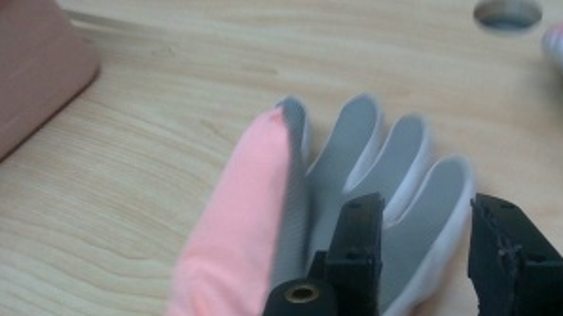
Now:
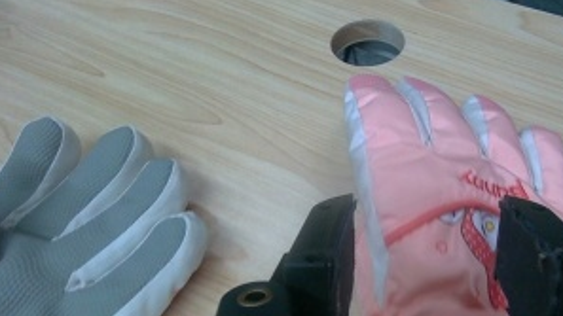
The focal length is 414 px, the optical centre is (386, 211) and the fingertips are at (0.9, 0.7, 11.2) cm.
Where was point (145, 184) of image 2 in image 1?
[403, 137]
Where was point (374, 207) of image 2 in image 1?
out of view
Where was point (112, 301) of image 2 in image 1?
[426, 232]
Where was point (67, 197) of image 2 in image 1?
[338, 158]
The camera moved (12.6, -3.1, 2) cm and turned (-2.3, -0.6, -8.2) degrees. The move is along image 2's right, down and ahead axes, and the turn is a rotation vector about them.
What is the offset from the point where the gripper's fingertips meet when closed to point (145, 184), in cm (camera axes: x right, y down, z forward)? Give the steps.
In image 1: (403, 137)
Lens distortion: small
Without the rotation = (403, 137) rotated by (2.3, 0.6, 8.2) degrees = (419, 123)
Parallax in x = 419 - 145 = 274 px
Pixels from centre = 419 - 386 = 33 px
Depth = (focal length * move right - pixels from centre * move ahead) / parallax = (414 * 12.6 - 33 * 2) / 274 = (5216.4 - 66) / 274 = 5150.4 / 274 = 18.8 cm
Right of the camera: about -11.1 cm
Down from the camera: about -1.2 cm
Offset = (right, down, depth) - fingertips = (-11.1, -1.2, 18.8) - (0.9, 0.7, 11.2) = (-12.0, -1.9, 7.6) cm
Is that point where the fingertips would close? no
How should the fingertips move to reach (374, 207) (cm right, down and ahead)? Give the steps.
In image 1: out of view, so can't triangulate
Depth by eye: about 15.1 cm
Right of the camera = (x - centre x) * depth / focal length = (374 - 386) * 15.1 / 414 = -0.4 cm
Down from the camera = (y - centre y) * depth / focal length = (207 - 211) * 15.1 / 414 = -0.1 cm
Offset = (right, down, depth) - fingertips = (-0.4, -0.1, 15.1) - (0.9, 0.7, 11.2) = (-1.3, -0.8, 3.9) cm
Is that point where the fingertips would close? no
